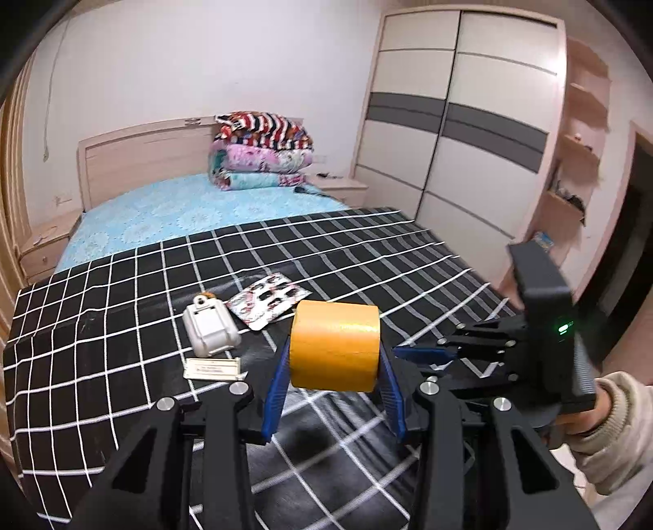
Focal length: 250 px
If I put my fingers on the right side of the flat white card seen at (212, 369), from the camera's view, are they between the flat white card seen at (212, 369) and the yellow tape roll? Yes.
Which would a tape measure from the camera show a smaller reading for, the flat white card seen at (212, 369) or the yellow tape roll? The yellow tape roll.
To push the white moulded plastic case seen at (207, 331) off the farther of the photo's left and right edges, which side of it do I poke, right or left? Left.
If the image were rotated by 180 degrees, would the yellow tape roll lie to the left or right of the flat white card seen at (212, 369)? Left.
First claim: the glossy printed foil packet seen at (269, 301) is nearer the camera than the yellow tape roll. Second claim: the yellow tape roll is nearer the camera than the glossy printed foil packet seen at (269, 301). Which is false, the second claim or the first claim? The first claim.
